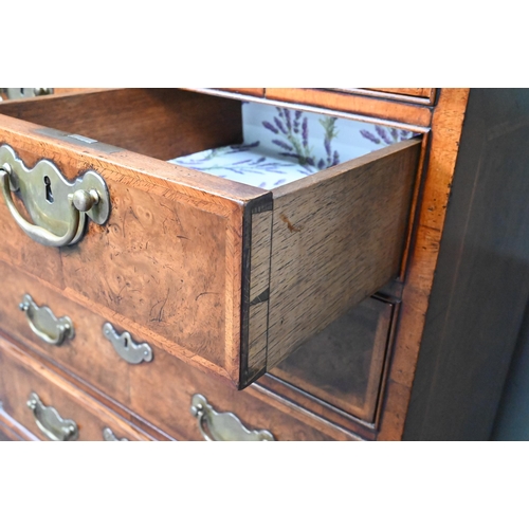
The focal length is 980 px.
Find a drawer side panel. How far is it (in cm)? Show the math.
Location: (338, 243)
Opposite edges: (268, 368), (412, 140)
Span in pixels = √((412 − 268)² + (368 − 140)²) = 270 px
Physical span ≈ 23.1 cm
Distance from the camera = focal length × physical span ÷ span in pixels = 980 × 23.1 ÷ 270 = 83.8 cm
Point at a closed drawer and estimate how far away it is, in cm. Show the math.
Location: (342, 362)
Opposite edges: (301, 402), (395, 309)
Span in pixels = √((395 − 301)² + (402 − 309)²) = 132 px
Physical span ≈ 13.5 cm
Distance from the camera = focal length × physical span ÷ span in pixels = 980 × 13.5 ÷ 132 = 100.2 cm
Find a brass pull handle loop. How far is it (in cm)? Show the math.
Location: (223, 424)
Opposite edges: (190, 409), (274, 440)
Span in pixels = √((274 − 190)² + (440 − 409)²) = 90 px
Physical span ≈ 10.0 cm
Distance from the camera = focal length × physical span ÷ span in pixels = 980 × 10.0 ÷ 90 = 108.9 cm
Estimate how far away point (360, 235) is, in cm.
86.4
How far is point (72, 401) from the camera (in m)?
1.264
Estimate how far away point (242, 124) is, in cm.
122.9
